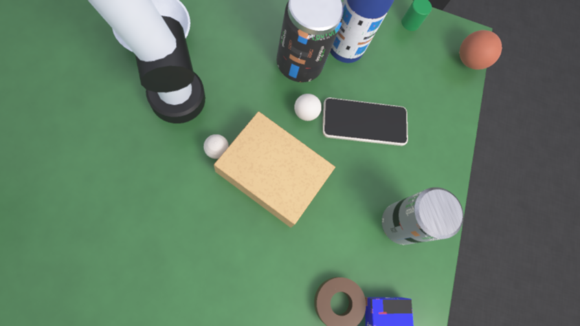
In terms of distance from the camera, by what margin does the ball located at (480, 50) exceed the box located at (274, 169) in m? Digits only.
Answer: 0.090
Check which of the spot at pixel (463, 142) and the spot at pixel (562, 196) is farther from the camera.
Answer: spot at pixel (562, 196)
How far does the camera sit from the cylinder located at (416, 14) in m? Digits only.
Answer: 0.651
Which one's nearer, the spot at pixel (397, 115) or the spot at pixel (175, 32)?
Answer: spot at pixel (175, 32)
